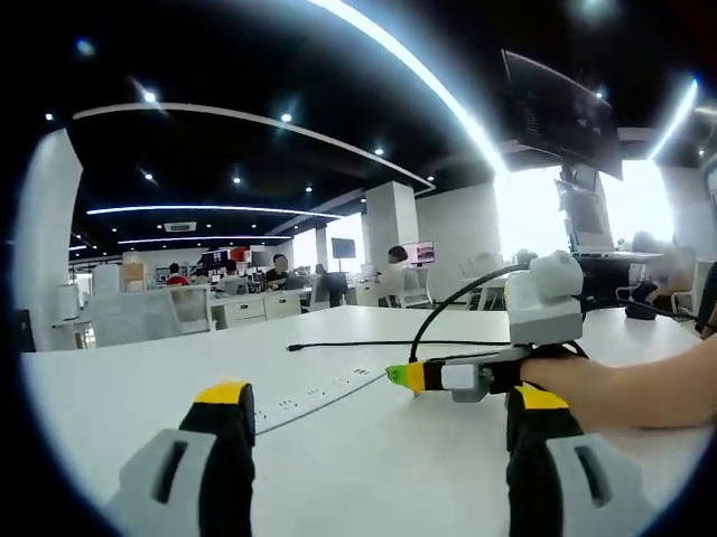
[request] Which of these two is further from the camera: point (453, 257), point (514, 144)?
[reply] point (453, 257)
[request] More than 0.1 m between the camera and point (524, 290)? True or false?
[reply] true
[request] Estimate how far from the lens point (560, 355) is. (in metres) Digits only.
[reply] 0.15
